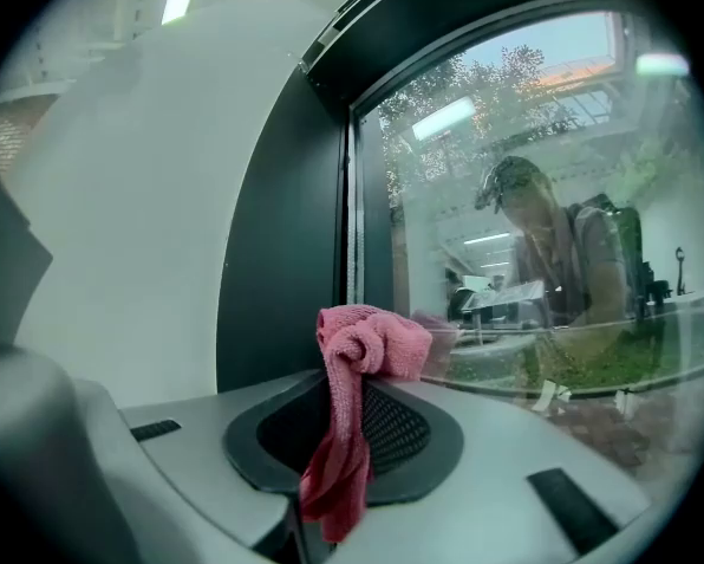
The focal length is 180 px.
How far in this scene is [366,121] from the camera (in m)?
0.207

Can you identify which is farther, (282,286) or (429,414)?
(282,286)

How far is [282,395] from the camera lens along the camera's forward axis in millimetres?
67

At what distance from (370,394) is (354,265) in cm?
10.4

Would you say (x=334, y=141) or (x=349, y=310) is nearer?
(x=349, y=310)

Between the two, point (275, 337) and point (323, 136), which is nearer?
point (275, 337)

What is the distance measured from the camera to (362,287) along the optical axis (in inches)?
6.32

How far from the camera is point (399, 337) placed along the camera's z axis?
3.78 inches

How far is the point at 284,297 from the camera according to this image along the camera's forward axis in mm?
120

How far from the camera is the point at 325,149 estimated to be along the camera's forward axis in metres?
0.157

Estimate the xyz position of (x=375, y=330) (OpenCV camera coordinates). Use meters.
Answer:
(0.013, 0.027, 0.096)

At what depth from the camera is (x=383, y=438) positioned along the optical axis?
0.234 ft

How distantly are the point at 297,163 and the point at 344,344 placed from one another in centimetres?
14.9

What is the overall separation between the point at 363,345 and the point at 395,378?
0.086ft

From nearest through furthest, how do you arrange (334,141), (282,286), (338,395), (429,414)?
(429,414) < (338,395) < (282,286) < (334,141)

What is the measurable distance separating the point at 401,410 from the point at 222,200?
18.8cm

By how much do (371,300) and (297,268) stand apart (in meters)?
0.078

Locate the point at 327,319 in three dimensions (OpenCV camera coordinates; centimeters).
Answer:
(-1.4, 2.2, 10.2)

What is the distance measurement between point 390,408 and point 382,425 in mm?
14

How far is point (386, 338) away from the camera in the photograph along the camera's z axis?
96mm

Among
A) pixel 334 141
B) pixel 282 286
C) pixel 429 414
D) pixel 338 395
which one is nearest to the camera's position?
pixel 429 414

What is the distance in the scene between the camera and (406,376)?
91 mm

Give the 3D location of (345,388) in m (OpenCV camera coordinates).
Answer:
(-0.003, 0.056, 0.086)
